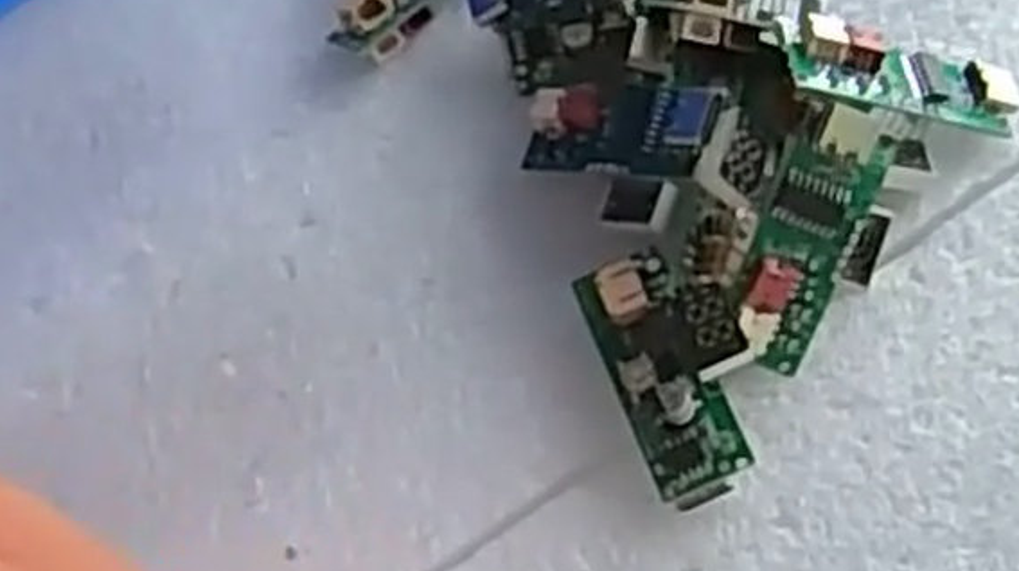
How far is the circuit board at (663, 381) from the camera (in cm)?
20.4
